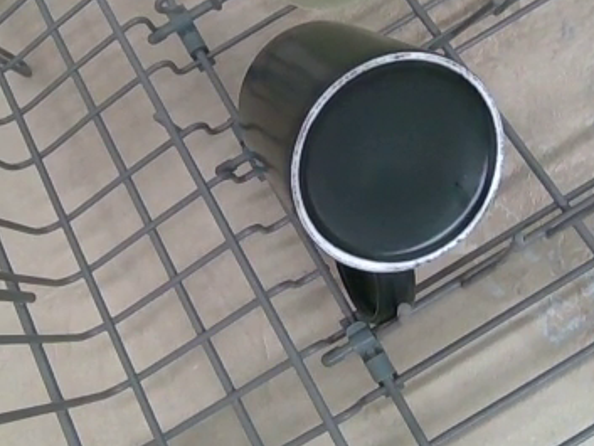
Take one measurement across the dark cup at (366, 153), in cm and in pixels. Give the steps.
Physical span ~ 7.6 cm
Edges: (290, 206), (475, 79)
Span in the image = sqrt((475 - 290)**2 + (206 - 79)**2) = 224 px
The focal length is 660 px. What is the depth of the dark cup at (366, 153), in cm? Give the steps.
Distance = focal length * physical span / span in the image = 660 * 7.6 / 224 = 22.4 cm
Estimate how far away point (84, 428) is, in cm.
33.5
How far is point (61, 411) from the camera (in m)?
0.27
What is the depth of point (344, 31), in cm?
26.9
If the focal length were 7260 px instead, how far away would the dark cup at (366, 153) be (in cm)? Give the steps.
Distance = focal length * physical span / span in the image = 7260 * 7.6 / 224 = 246.3 cm
